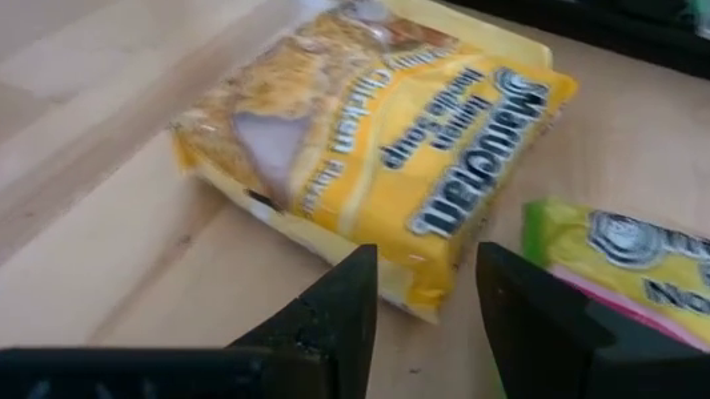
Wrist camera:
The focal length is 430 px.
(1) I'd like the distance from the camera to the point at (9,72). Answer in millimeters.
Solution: 201 mm.
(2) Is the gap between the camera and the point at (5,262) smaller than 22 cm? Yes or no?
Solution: yes
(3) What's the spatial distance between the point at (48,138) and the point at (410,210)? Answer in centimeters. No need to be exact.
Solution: Best guess: 15 cm.
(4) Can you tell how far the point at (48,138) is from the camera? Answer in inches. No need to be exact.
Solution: Approximately 7 in.
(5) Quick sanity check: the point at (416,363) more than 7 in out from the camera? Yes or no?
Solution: no
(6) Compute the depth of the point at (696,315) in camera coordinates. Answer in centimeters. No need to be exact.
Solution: Approximately 10 cm.
